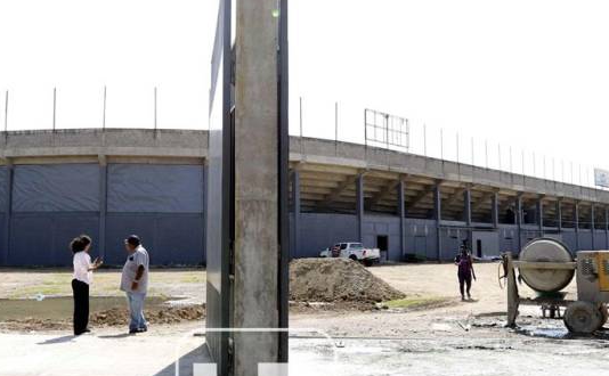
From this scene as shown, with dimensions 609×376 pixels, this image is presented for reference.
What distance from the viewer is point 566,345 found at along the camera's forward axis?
11.9m

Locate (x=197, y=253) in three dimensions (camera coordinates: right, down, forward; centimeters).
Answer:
(-623, 382, 4175)

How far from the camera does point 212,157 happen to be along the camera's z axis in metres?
9.97

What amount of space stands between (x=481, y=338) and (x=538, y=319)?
4129 millimetres

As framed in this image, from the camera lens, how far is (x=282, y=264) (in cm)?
716

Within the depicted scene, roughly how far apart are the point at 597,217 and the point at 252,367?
80.3 meters

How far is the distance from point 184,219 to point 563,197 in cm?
4201

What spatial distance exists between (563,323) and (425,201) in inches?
1628

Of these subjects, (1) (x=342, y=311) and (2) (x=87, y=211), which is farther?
(2) (x=87, y=211)

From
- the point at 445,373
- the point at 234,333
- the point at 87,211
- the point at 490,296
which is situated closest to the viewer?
the point at 234,333

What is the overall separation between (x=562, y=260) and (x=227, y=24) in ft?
30.0

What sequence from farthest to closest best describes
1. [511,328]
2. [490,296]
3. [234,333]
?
[490,296] > [511,328] > [234,333]

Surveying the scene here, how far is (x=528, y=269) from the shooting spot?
46.6 feet

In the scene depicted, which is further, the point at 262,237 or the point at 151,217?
the point at 151,217

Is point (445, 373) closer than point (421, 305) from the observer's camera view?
Yes

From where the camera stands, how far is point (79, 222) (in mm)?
40815

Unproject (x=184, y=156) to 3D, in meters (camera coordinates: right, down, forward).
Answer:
(-6.97, -1.81, 41.31)

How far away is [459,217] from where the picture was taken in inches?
2404

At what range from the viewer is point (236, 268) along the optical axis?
705 cm

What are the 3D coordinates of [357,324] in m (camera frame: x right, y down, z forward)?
(1.14, 2.97, 15.92)

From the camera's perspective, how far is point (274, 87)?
286 inches

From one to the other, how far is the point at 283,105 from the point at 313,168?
36895 mm

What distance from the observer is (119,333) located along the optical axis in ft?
41.5
